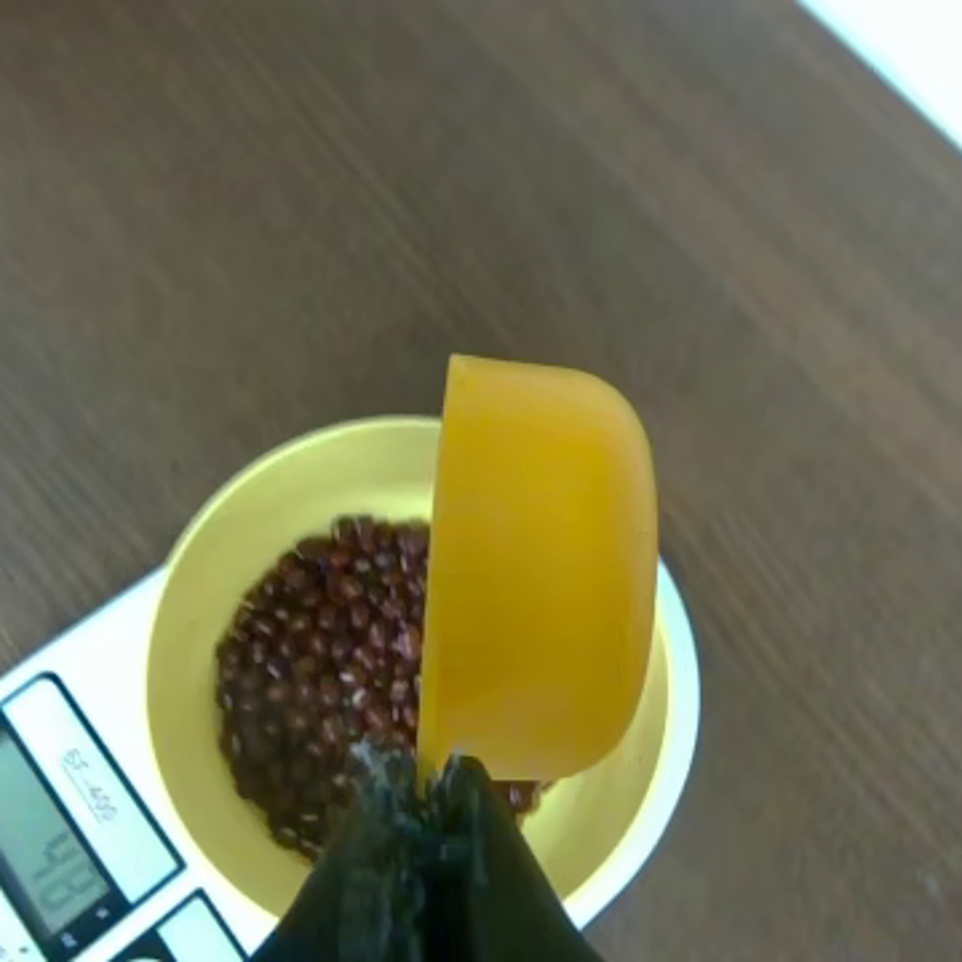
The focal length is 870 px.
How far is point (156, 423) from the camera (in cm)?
29.7
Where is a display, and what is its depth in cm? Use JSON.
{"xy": [52, 869], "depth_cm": 22.9}
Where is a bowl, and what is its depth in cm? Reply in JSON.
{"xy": [354, 468], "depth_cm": 22.4}
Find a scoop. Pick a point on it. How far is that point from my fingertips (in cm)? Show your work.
Where the fingertips would meet: pixel (437, 798), depth ≈ 9.5 cm
Scoop: pixel (543, 546), depth ≈ 11.1 cm
Forward = object depth - fingertip depth = 11.1 - 9.5 = 1.6 cm
Right of the fingertips ≈ 1.4 cm
Down from the fingertips ≈ -2.6 cm
Straight-line distance = √(forward² + right² + down²) = √(1.6² + 1.4² + (-2.6)²) = 3.4 cm
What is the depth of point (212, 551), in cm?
20.9
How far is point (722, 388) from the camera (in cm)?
32.9
